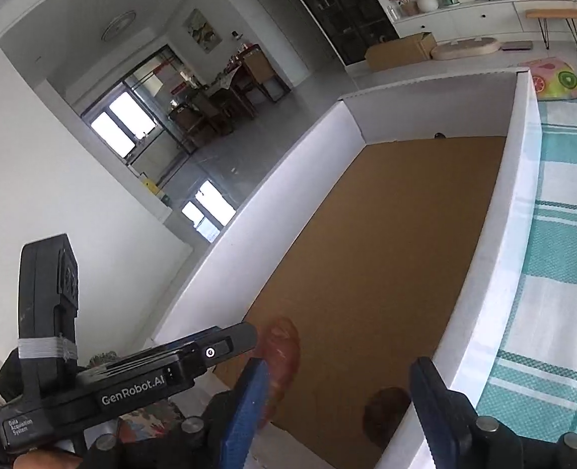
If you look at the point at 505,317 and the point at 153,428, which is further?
the point at 153,428

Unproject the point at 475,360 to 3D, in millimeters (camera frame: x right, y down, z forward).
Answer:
(103, 68, 138)

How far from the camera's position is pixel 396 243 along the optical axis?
322mm

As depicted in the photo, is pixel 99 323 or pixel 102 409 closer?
pixel 102 409

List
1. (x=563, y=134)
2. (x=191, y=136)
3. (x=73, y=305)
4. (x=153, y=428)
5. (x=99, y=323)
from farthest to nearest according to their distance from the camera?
(x=191, y=136), (x=99, y=323), (x=153, y=428), (x=563, y=134), (x=73, y=305)

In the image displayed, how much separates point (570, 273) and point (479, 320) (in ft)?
0.511

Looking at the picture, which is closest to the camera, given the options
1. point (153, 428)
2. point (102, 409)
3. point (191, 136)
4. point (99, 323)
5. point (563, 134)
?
point (102, 409)

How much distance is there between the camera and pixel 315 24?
11.285 feet

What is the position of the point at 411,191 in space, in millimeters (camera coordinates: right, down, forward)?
(151, -57, 366)

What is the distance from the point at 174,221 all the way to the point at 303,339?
9.794 feet

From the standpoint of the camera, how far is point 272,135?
300.4 cm

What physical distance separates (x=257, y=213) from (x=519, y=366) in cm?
33.2

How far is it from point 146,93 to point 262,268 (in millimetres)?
5383

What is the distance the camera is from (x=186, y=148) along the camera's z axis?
5011 millimetres

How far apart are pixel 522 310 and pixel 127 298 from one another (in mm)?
2017

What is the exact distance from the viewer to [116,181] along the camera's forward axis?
5.388ft

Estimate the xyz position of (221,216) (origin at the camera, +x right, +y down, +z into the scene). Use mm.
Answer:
(-523, -150, 2393)

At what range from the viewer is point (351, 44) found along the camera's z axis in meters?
2.860

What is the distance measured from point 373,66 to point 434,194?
2.818m

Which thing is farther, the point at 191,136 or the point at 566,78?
the point at 191,136

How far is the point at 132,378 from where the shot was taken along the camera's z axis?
115 mm

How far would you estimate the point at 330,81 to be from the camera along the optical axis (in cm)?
324.1

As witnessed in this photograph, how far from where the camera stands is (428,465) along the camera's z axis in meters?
0.118
